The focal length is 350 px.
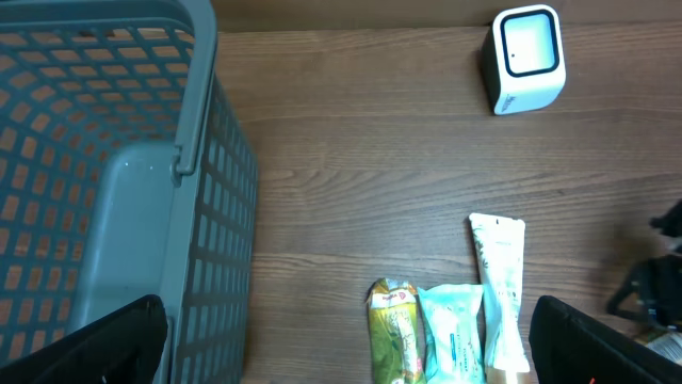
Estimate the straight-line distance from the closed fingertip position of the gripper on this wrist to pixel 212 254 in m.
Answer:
0.240

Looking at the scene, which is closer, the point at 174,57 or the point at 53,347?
the point at 53,347

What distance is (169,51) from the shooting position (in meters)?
0.353

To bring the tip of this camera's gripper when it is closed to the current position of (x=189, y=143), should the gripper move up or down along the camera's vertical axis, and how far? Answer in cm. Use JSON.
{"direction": "up", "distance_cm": 6.6}

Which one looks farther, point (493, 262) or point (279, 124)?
point (279, 124)

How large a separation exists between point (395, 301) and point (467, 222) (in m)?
0.155

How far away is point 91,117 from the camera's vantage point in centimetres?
43.9

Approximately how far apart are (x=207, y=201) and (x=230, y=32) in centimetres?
43.2

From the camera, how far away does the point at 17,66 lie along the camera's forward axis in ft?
1.155

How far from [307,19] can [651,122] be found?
54.9 cm

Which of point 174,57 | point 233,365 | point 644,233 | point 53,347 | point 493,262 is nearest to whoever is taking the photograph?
point 53,347

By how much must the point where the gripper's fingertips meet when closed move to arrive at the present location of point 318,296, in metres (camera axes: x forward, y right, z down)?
(0.373, -0.033, 0.105)

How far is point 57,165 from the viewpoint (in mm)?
419

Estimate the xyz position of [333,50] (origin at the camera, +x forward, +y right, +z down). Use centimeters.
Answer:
(57.5, -1.7, -23.7)

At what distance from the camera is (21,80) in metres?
0.365

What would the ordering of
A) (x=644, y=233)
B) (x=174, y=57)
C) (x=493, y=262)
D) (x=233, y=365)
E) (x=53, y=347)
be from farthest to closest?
(x=644, y=233) > (x=493, y=262) > (x=233, y=365) > (x=174, y=57) > (x=53, y=347)

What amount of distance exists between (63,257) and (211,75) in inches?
13.77

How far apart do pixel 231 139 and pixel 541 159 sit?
42.8 centimetres

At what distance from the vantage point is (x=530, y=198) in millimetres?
485

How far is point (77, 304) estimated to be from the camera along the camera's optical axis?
1.469 ft

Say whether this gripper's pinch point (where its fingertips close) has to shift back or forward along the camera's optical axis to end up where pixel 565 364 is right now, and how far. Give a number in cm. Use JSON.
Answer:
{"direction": "back", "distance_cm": 1.7}

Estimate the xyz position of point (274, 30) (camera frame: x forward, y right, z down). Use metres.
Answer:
(0.595, -0.118, -0.281)

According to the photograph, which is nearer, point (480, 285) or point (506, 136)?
point (480, 285)

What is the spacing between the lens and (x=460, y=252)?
0.471 meters

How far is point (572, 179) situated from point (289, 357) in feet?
1.515

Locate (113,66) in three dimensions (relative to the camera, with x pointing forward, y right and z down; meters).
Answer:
(0.378, -0.253, -0.139)

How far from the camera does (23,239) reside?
382 millimetres
